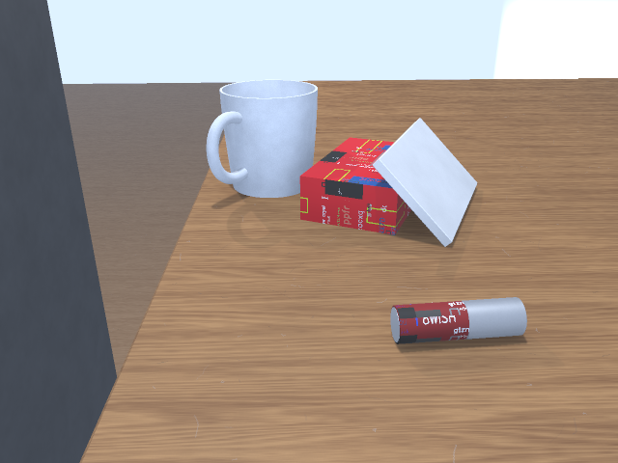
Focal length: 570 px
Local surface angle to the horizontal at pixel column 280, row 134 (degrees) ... 86
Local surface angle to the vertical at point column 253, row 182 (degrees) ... 6
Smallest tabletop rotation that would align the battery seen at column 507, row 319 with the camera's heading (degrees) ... 84
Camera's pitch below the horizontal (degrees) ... 25
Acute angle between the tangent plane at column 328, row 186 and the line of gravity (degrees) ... 0
